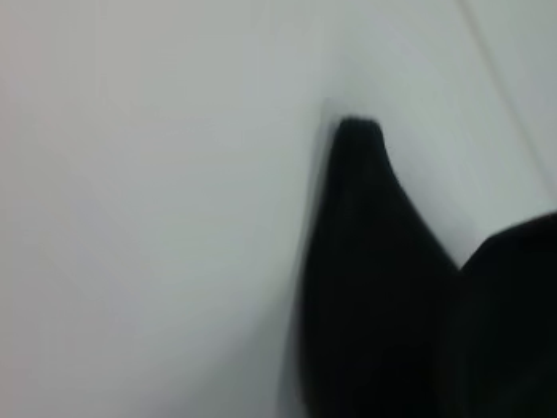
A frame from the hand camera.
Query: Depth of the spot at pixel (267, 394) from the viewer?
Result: Somewhere near 227 millimetres.
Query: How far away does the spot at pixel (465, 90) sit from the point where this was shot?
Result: 371 millimetres from the camera.
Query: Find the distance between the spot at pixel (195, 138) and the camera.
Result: That's 225 millimetres.
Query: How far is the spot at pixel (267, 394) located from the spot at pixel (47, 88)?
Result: Approximately 86 millimetres.
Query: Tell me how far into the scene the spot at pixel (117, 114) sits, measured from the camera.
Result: 205 millimetres from the camera.
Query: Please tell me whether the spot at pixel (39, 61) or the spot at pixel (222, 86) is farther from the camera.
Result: The spot at pixel (222, 86), it's more distant.
